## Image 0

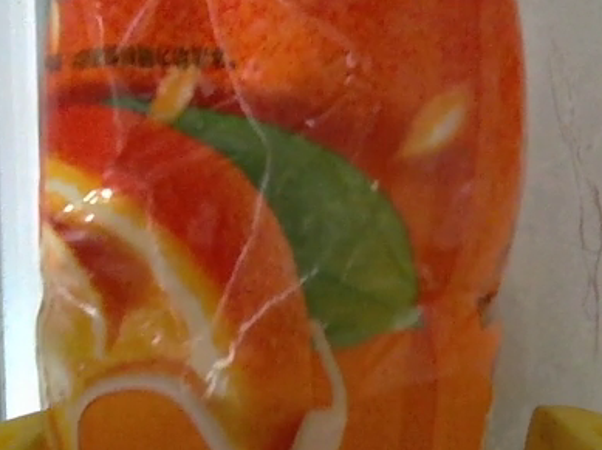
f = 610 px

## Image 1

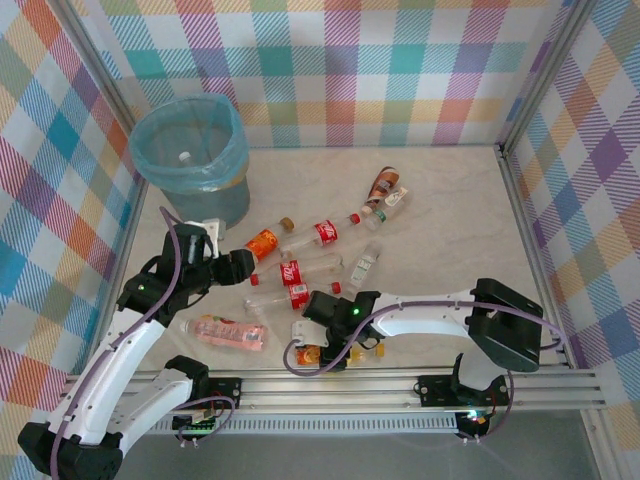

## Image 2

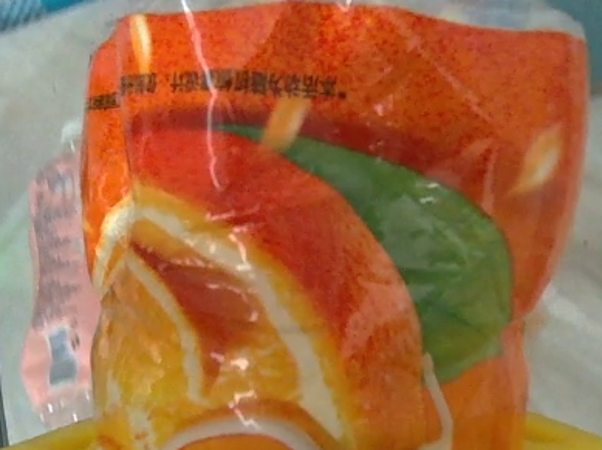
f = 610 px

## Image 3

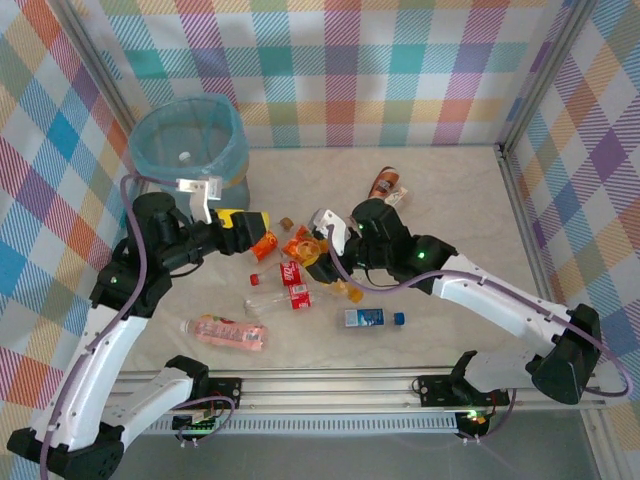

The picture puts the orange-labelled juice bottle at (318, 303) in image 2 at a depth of 5.7 cm.
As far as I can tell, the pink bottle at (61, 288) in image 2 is 33.9 cm from the camera.
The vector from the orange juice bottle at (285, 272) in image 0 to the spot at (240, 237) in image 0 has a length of 0.6 cm.
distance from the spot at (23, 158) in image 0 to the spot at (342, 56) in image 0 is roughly 7.3 cm
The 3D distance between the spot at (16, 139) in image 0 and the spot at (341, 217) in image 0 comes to 7.5 cm.
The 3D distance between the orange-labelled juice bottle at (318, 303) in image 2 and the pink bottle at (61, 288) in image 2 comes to 31.4 cm.
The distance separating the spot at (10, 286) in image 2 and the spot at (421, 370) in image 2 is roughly 41.2 cm.
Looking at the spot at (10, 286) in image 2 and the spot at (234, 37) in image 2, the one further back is the spot at (10, 286) in image 2.
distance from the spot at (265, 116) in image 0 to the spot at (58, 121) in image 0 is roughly 2.3 cm
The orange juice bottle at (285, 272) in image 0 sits 6.2 cm from the camera.
